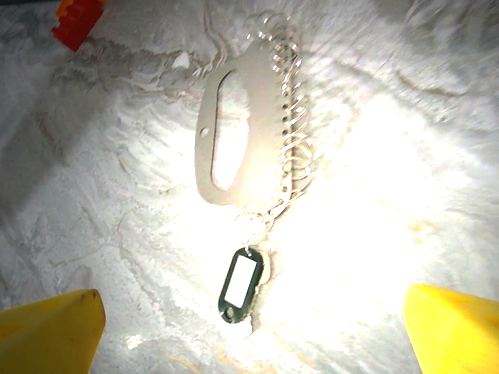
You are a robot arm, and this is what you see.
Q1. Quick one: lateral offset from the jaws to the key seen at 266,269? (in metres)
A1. right: 0.009m

